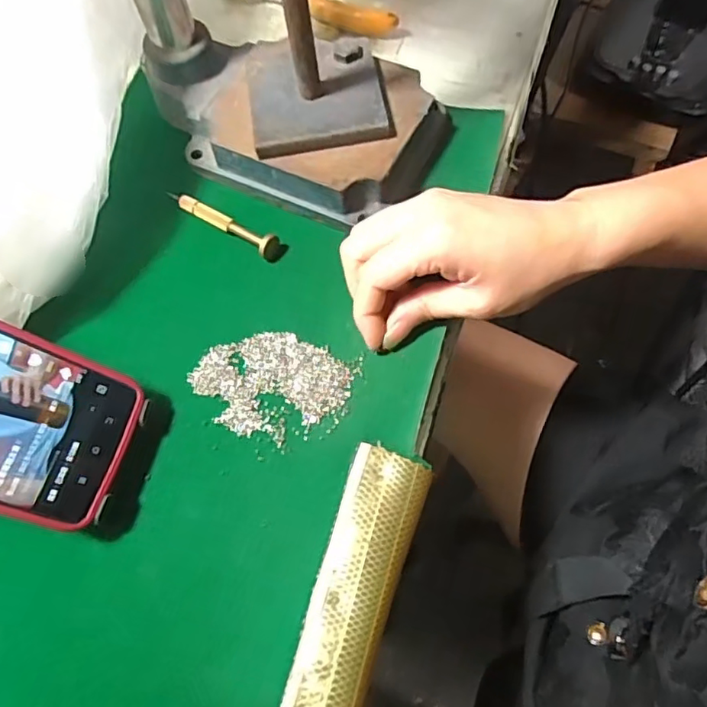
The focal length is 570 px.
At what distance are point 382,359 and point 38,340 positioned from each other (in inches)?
6.81

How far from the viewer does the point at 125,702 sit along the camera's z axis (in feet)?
0.848

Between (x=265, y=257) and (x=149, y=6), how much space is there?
160 mm

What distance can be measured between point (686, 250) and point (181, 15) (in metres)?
0.326

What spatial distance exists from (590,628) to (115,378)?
12.86 inches

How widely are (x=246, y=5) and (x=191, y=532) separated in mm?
396

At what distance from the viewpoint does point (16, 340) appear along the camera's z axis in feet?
0.902

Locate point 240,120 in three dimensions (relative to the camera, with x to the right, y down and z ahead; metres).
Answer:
(-0.071, -0.145, 0.365)

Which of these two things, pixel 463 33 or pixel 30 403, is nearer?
pixel 30 403

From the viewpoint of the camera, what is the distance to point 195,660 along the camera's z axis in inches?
10.41

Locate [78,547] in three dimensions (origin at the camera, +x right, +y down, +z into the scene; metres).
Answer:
(-0.140, 0.099, 0.289)

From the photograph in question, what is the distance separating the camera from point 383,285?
0.289 meters

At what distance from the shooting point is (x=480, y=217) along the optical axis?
280 mm

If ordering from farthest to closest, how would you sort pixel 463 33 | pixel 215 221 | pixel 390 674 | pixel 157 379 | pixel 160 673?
pixel 390 674 → pixel 463 33 → pixel 215 221 → pixel 157 379 → pixel 160 673

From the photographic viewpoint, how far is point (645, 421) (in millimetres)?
451

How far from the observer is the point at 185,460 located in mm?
303

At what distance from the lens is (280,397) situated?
314mm

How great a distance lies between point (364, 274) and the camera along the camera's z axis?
11.50 inches

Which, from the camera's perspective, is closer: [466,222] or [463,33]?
[466,222]

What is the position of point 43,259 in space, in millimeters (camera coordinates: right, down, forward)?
(-173, -52, 326)

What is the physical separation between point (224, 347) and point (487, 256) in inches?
6.11

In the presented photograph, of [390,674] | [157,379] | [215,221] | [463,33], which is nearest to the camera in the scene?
[157,379]

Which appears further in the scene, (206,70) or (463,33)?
(463,33)
